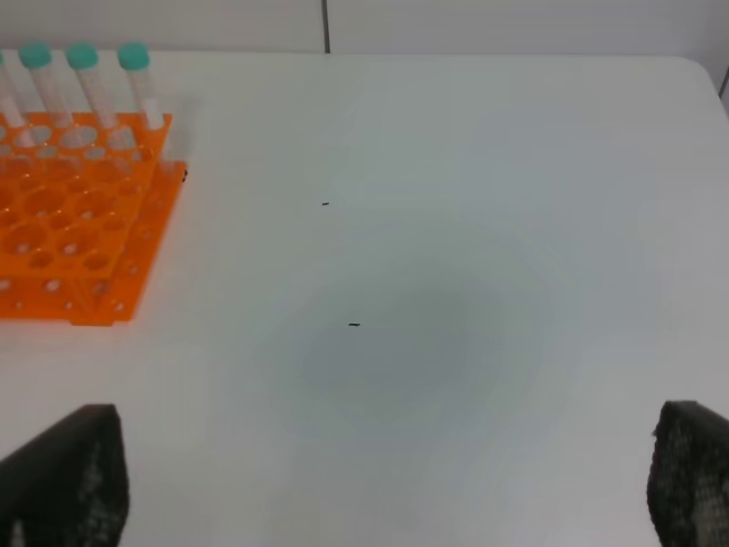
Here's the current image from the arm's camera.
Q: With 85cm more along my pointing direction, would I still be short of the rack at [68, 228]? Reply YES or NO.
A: NO
